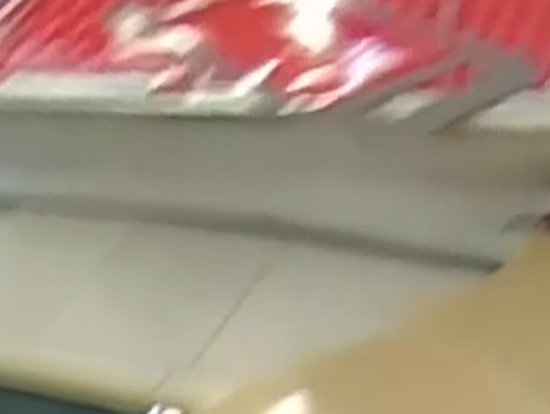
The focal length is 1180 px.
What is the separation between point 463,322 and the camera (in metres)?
0.468

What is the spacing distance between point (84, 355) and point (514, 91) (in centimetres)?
20.2

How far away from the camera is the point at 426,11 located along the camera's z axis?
1.869 feet

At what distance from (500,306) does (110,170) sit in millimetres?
193

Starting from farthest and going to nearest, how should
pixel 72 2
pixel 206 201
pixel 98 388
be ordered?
pixel 72 2 > pixel 206 201 > pixel 98 388

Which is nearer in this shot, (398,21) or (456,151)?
(456,151)

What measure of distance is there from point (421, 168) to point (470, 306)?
0.059 metres

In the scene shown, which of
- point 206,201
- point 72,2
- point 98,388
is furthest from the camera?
point 72,2

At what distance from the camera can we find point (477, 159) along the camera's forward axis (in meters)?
0.464

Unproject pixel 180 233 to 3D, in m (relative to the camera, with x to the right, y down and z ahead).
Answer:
(-0.042, 0.012, 0.528)

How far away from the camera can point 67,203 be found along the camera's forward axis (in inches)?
21.65

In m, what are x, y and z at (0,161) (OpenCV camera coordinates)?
(-0.129, -0.021, 0.566)

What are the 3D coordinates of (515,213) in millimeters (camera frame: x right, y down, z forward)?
(99, 3, 483)

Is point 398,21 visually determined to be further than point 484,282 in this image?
Yes

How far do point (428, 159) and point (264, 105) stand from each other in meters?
0.070

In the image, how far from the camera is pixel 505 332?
46.5 cm

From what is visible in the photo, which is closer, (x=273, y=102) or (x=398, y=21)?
(x=273, y=102)

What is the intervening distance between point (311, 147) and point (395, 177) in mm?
37

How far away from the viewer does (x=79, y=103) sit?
1.618ft

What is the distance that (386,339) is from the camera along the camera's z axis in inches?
18.20

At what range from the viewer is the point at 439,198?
48.8 centimetres

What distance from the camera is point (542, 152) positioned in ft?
1.498

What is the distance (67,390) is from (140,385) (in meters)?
0.029
